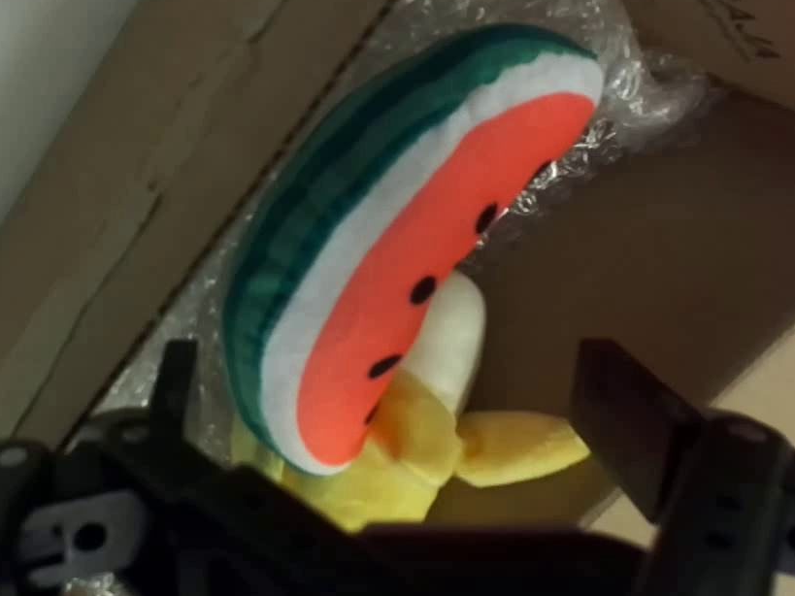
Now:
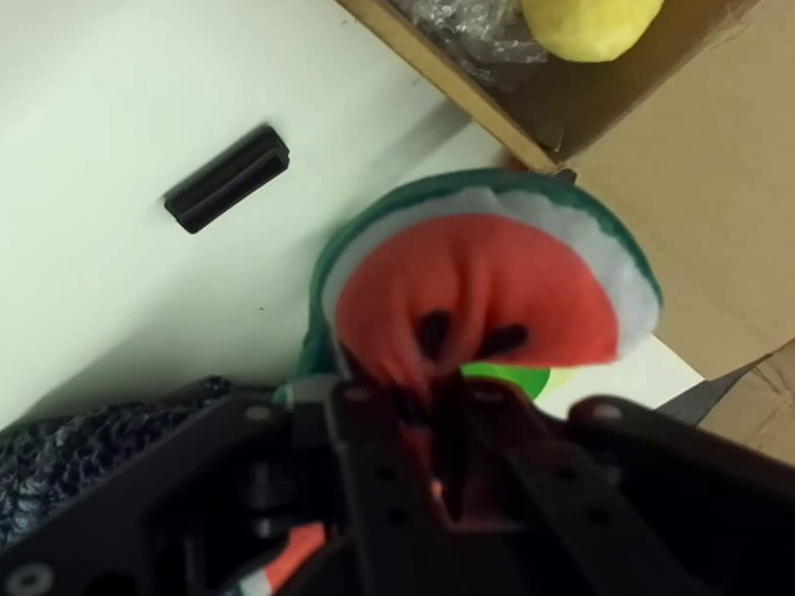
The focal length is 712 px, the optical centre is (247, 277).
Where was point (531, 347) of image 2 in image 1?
moved
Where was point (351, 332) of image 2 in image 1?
moved
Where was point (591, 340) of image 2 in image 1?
moved
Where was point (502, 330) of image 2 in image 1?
moved
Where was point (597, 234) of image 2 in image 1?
moved
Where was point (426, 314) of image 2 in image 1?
moved
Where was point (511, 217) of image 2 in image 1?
moved
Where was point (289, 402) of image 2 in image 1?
on the gripper
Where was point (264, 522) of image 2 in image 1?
on the gripper
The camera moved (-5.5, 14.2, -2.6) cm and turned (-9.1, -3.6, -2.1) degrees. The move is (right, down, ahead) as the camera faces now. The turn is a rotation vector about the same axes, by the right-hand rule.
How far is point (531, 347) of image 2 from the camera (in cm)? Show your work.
In image 1: it moved, so can't triangulate
Estimated depth ≈ 14.1 cm
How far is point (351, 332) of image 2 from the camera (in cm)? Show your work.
In image 1: it moved, so can't triangulate
Estimated depth ≈ 14.5 cm
